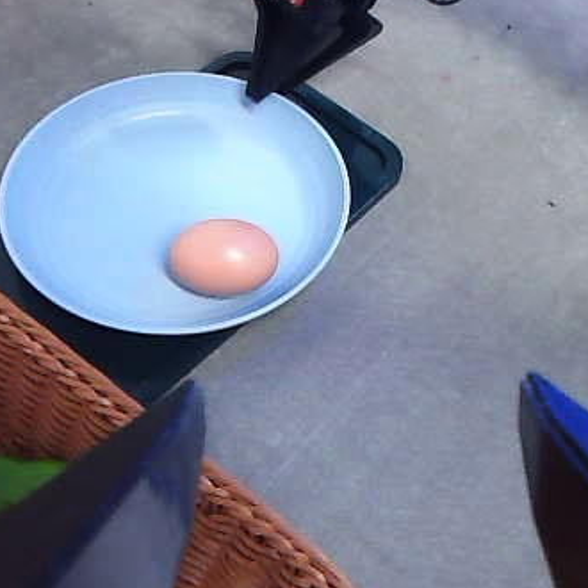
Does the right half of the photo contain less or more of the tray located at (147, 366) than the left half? Less
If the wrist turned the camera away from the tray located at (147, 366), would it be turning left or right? Right
